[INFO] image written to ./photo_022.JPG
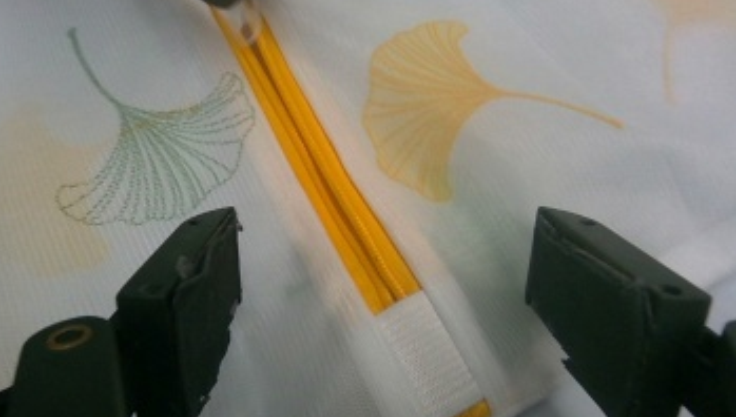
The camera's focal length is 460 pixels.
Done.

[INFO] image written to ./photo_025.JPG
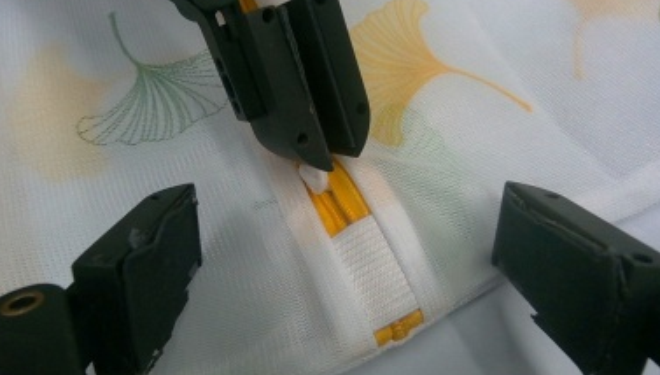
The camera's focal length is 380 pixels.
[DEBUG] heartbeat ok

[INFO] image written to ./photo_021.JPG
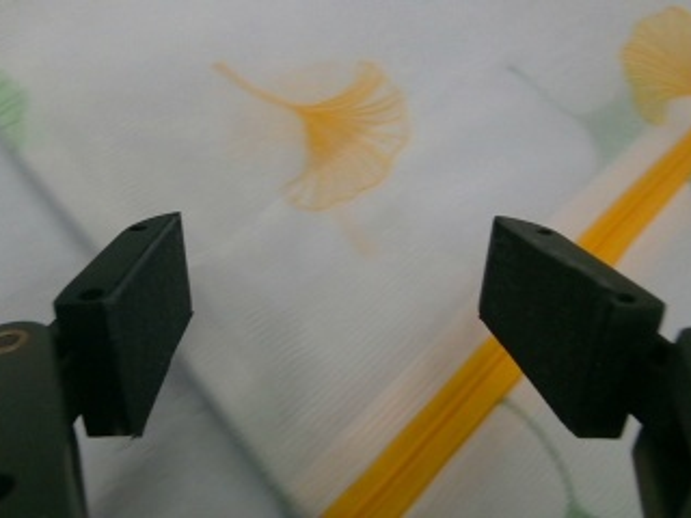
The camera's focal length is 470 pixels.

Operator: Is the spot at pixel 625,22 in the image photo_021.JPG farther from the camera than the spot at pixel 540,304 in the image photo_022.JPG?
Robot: yes
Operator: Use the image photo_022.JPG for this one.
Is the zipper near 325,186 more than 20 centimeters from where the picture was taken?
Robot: no
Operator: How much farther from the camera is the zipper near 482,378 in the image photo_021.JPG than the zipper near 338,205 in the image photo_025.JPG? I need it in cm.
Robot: 2.3 centimeters
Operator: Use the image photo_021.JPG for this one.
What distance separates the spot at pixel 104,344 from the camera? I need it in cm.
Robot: approx. 6.7 centimeters
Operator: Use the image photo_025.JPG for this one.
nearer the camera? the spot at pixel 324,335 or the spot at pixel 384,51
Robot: the spot at pixel 324,335
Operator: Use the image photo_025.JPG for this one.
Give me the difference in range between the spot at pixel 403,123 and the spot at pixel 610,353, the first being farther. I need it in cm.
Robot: approx. 5.9 centimeters
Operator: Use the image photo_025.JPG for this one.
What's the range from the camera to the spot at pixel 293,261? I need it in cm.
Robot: approx. 10.5 centimeters
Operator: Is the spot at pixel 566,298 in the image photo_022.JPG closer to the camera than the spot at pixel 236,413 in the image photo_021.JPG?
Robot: yes
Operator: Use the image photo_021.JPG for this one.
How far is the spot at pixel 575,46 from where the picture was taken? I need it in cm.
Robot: approx. 18.3 centimeters
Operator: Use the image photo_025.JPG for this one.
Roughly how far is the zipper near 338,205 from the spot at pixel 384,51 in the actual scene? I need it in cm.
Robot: approx. 6.1 centimeters
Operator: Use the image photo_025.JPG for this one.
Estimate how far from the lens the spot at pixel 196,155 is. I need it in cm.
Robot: approx. 11.7 centimeters
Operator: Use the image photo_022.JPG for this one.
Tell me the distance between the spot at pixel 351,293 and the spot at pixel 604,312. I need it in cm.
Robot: approx. 5.7 centimeters
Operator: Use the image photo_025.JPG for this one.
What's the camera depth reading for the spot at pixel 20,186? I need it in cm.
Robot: approx. 11.0 centimeters
